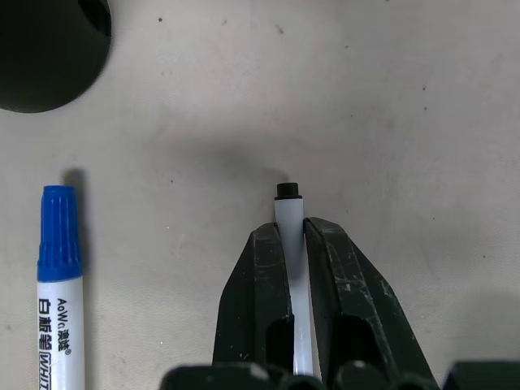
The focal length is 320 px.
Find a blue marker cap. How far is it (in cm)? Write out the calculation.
Pixel: (60, 262)
Edge pixels: (59, 185), (59, 280)
Apparent size = 280 − 185 = 95 px
True size ≈ 3.3 cm
Depth = focal length × true size / apparent size = 320 × 3.3 / 95 = 11.1 cm
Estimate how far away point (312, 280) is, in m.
0.091
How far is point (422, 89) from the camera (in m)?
0.110
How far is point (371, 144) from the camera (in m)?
0.111
